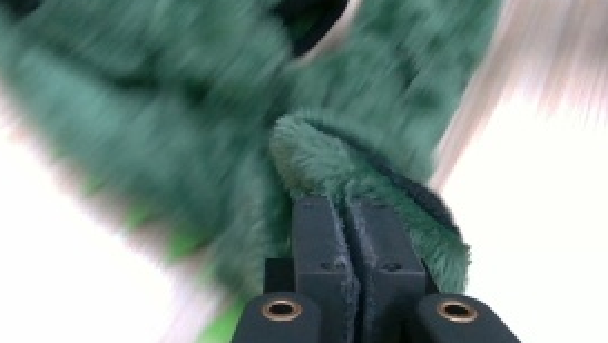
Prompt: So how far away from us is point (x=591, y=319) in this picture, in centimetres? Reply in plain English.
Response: Point (x=591, y=319) lies at roughly 17.6 cm from the camera.

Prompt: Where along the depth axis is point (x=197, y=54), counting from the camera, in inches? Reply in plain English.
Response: In this image, the depth of point (x=197, y=54) is roughly 6.6 in.

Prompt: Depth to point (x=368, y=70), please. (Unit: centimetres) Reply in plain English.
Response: Point (x=368, y=70) has a depth from the camera of 17.7 cm.

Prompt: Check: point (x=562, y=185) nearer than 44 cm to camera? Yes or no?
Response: yes

